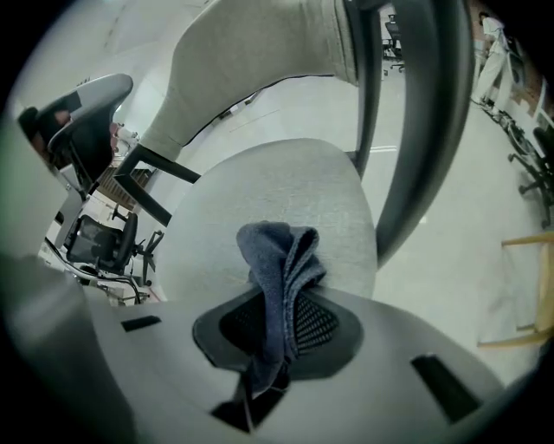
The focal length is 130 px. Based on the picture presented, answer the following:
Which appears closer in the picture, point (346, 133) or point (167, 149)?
point (167, 149)

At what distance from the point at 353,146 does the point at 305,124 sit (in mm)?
570

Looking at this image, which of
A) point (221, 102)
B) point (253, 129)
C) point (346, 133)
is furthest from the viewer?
point (253, 129)

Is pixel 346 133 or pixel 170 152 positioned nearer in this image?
pixel 170 152

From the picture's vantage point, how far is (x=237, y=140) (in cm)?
148.5

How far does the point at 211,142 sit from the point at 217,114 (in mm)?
2256

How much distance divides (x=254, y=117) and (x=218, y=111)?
6.220 ft

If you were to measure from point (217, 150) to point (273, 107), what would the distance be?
3.357 feet

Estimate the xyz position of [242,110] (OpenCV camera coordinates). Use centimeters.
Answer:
(-80.6, -225.0, 222.4)

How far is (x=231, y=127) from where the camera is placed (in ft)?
6.179

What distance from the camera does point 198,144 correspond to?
7.684 ft

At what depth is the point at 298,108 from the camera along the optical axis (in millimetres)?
1282

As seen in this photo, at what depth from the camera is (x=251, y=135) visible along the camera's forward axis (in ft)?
4.560

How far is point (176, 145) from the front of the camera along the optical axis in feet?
0.910

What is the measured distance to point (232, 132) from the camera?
1.742 m

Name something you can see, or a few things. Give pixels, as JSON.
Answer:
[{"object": "seat", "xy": [277, 191]}, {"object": "cloth", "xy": [279, 260]}]

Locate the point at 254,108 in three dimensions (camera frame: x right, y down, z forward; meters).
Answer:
(-0.494, -1.982, 1.941)

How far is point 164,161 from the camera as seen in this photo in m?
0.272
